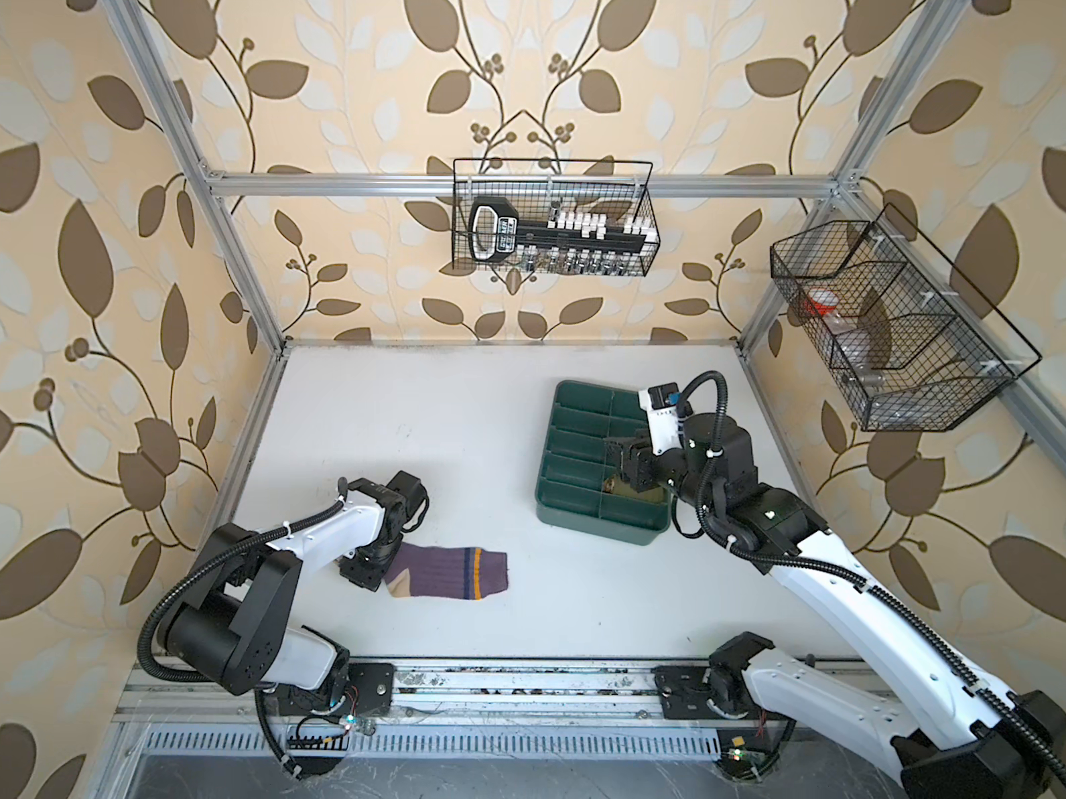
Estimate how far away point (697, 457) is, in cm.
55.4
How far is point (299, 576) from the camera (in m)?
0.467
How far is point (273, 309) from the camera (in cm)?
119.7
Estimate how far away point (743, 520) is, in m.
0.524
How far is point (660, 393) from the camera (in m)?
0.641
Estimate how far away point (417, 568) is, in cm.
86.4
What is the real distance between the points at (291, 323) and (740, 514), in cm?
106.8
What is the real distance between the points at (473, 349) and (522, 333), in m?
0.133
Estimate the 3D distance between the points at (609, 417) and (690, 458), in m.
0.444
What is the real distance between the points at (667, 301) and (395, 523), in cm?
83.0
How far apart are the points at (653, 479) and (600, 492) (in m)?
0.236
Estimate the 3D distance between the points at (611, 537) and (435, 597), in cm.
32.9
